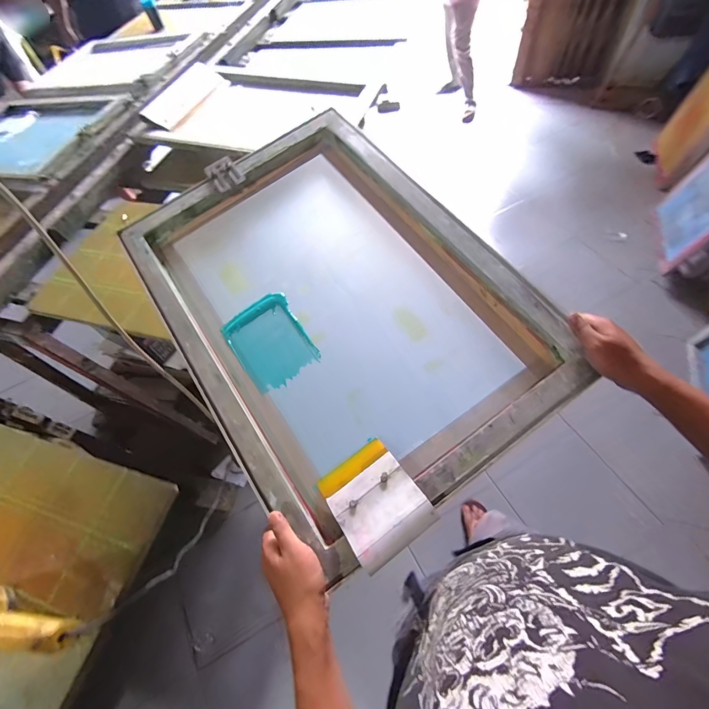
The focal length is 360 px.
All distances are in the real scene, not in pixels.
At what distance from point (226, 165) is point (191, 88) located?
0.80 meters

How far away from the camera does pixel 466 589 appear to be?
357mm

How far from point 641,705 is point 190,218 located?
776 mm

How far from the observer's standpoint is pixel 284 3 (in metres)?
1.66

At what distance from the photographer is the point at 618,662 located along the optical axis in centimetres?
21.5

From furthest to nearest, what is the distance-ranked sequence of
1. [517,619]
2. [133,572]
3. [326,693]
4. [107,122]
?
[107,122] → [133,572] → [326,693] → [517,619]

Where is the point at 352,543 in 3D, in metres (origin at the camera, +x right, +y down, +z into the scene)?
(-0.002, 0.215, 0.414)

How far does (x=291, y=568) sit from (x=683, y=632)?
319 mm

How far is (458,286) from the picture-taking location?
567mm

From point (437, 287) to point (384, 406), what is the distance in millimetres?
207

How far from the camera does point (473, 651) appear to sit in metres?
0.28

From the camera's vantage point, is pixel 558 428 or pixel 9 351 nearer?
pixel 9 351

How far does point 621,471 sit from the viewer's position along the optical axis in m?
1.35

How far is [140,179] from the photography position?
1.11 m

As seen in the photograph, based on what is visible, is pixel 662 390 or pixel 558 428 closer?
pixel 662 390

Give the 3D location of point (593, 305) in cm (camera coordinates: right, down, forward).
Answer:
(126.5, -25.8, 192.4)

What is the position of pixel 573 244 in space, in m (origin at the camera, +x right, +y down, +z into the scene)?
(1.141, -0.575, 1.899)

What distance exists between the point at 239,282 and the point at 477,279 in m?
0.39

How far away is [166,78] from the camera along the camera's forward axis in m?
1.35

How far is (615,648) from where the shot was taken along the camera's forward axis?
0.23 m

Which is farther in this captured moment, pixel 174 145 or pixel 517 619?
pixel 174 145

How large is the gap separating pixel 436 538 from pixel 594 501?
632 millimetres

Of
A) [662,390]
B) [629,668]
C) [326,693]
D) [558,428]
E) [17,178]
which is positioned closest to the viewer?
[629,668]
